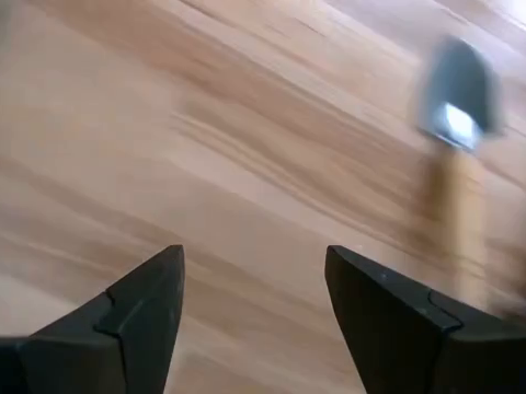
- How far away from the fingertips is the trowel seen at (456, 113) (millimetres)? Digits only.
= 204
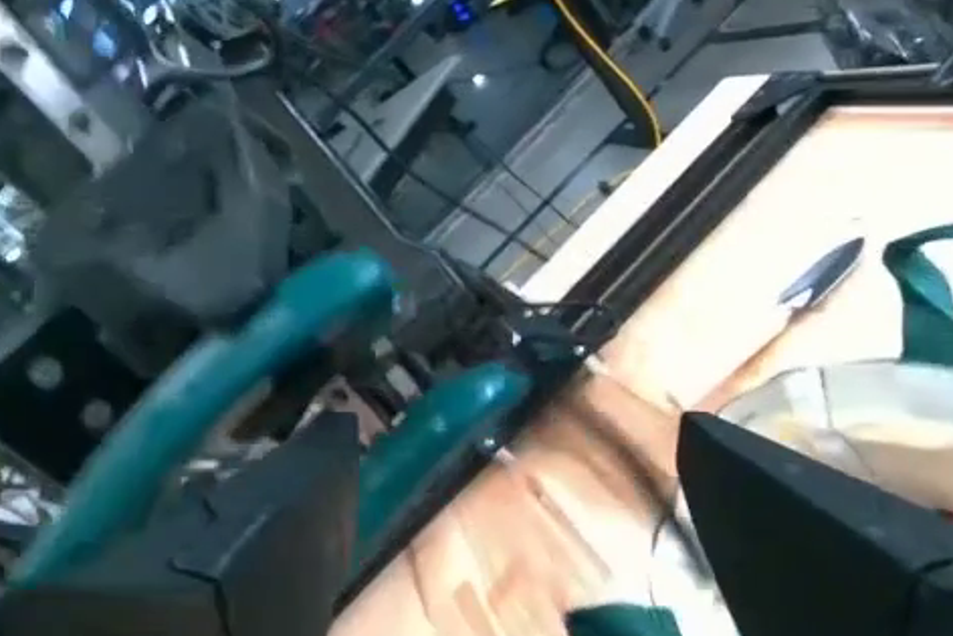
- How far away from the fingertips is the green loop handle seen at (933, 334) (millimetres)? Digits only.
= 139
